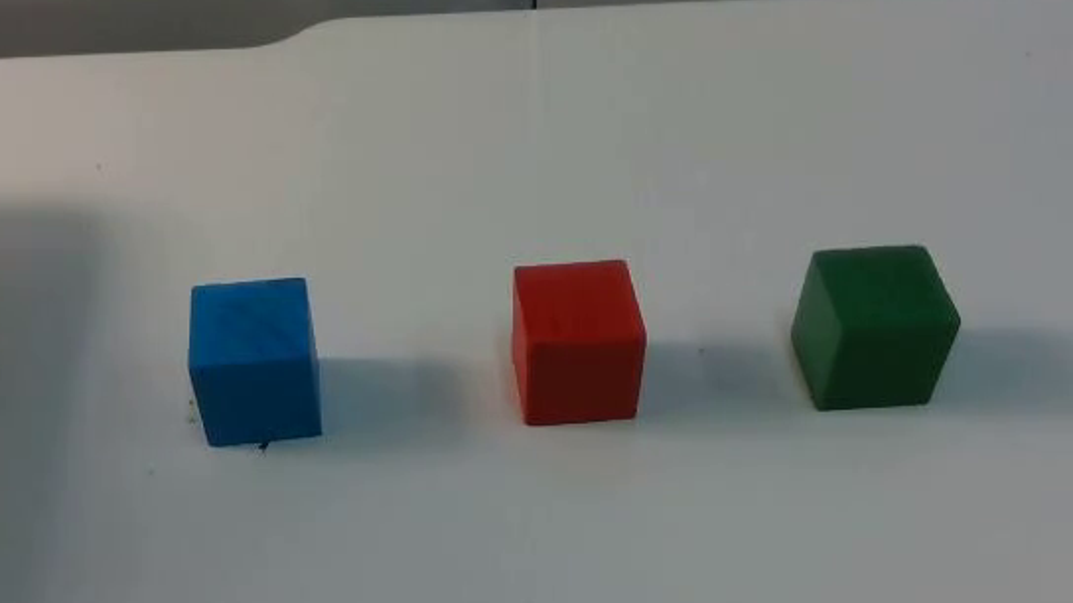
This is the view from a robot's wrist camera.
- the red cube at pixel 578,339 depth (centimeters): 47.2
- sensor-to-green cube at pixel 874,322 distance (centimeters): 47.2
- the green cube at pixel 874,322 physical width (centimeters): 7.4
